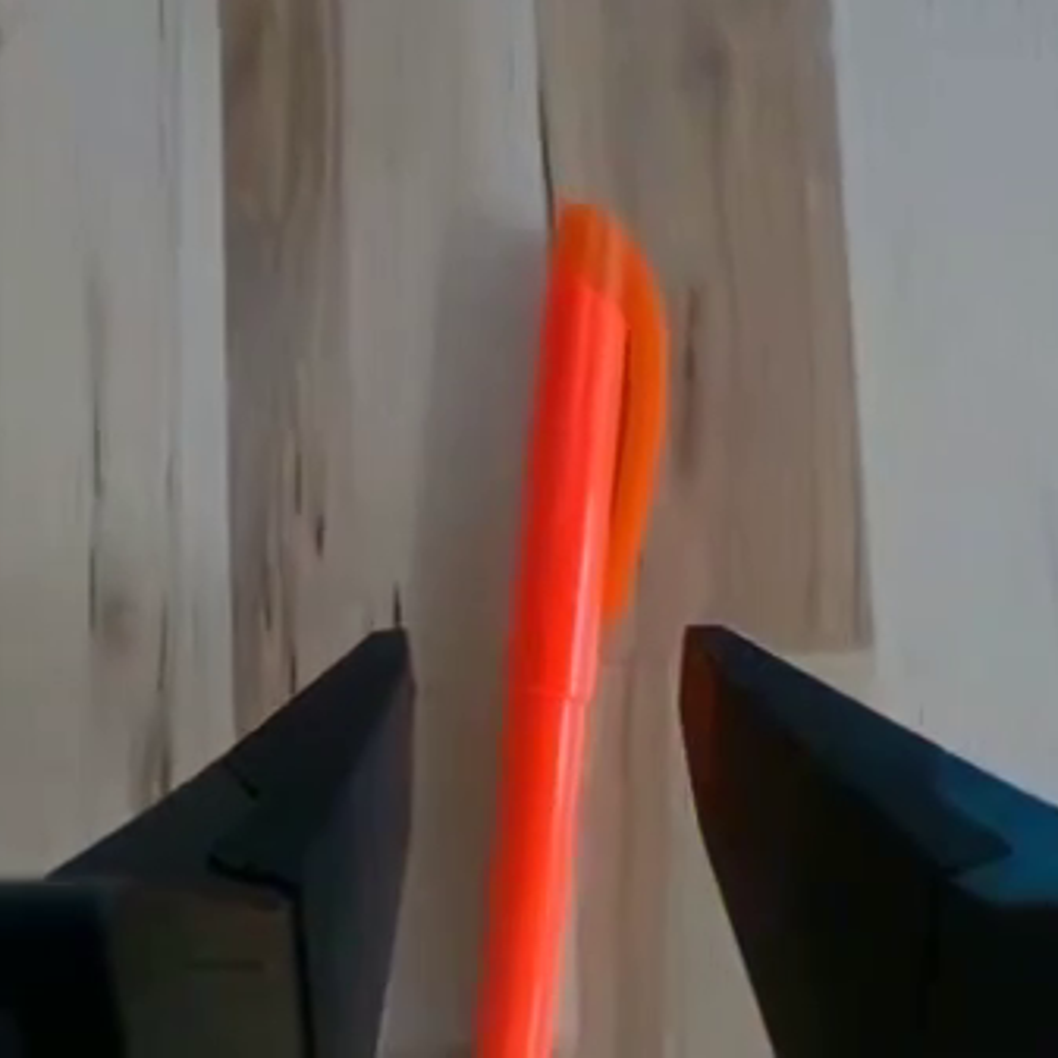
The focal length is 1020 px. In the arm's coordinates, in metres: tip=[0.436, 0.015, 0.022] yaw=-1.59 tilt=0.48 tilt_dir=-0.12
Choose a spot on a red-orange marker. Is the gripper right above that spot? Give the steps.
Red-orange marker: at (560, 557)
Where the gripper would land: (541, 659)
Gap right in the image ≈ 0.002 m
Gap up in the image ≈ 0.013 m
Image right, in the arm's axes = (cos(yaw), sin(yaw)) = (cos(-1.59), sin(-1.59)) = (-0.019, -1.000)
Image up, in the arm's axes = (-sin(yaw), cos(yaw)) = (1.000, -0.019)
Move = gap right × image right + gap up × image up = 0.002 × (-0.019, -1.000) + 0.013 × (1.000, -0.019) = (0.013, -0.002) m
Goal = tip + move = (0.436, 0.015) + (0.013, -0.002) = (0.449, 0.013) m
Length of the move = √(0.013² + (-0.002)²) = 0.013 m
Lined up (within 0.02 m)? 0.013 < 0.02, so yes
